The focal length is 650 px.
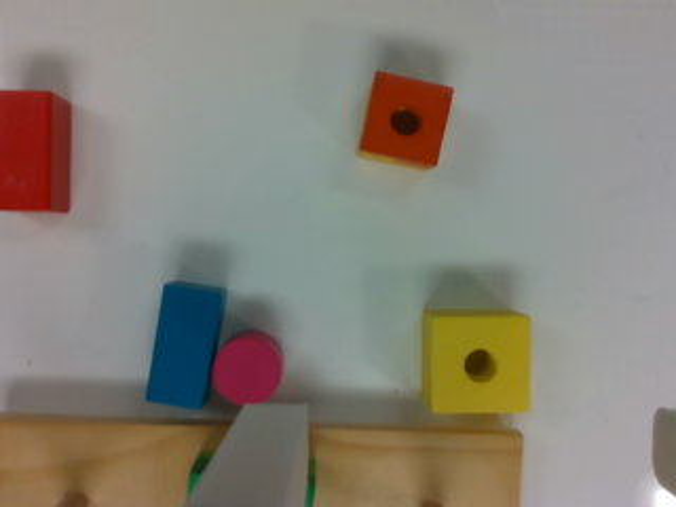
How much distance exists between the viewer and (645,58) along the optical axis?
35.5 centimetres

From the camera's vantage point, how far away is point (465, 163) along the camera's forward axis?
35.5cm

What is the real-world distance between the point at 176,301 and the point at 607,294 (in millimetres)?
232

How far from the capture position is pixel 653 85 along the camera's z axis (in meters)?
0.356

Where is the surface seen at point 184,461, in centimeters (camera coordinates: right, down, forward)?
(-8.0, 10.9, 33.8)

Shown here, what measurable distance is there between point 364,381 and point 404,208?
0.322 feet

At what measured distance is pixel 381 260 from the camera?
0.355 m

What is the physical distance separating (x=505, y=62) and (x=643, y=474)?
24.0 centimetres

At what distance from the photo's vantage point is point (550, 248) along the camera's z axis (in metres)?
0.357

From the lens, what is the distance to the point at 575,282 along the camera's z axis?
0.358 meters

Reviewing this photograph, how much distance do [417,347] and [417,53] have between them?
0.160 meters

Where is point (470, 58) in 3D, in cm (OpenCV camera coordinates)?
(7.0, -10.5, 35.3)

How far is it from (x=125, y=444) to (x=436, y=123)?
228 millimetres

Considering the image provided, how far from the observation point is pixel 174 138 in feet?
1.152

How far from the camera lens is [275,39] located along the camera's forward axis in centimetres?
35.0

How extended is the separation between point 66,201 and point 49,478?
0.144 m

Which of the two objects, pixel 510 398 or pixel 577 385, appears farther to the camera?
pixel 577 385

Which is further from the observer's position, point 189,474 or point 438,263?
point 438,263

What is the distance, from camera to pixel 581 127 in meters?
0.355

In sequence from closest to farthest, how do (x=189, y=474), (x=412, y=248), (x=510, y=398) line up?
(x=189, y=474) < (x=510, y=398) < (x=412, y=248)

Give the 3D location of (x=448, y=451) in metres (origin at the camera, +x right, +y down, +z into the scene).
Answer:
(0.057, 0.104, 0.342)

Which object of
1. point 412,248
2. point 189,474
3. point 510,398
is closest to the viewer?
point 189,474

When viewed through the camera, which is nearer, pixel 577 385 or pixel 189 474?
pixel 189 474
